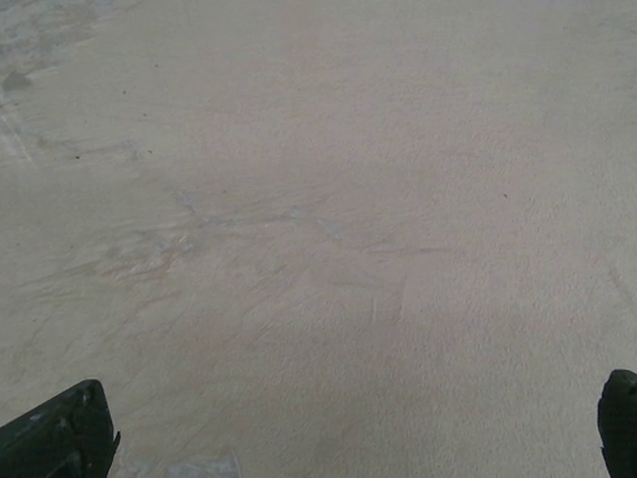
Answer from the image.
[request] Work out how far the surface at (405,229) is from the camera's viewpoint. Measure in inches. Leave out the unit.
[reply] 8.1
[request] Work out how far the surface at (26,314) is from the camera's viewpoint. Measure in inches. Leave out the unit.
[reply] 7.7
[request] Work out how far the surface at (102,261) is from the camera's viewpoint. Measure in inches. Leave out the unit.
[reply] 8.2
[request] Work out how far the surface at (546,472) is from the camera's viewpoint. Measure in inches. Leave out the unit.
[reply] 5.8
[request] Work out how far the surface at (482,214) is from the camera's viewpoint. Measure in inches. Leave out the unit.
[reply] 8.2
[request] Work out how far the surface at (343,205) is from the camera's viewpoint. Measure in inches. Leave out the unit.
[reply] 8.5
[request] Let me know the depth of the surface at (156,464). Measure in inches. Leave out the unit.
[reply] 6.3
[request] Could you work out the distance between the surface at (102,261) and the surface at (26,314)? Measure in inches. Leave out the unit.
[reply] 1.3
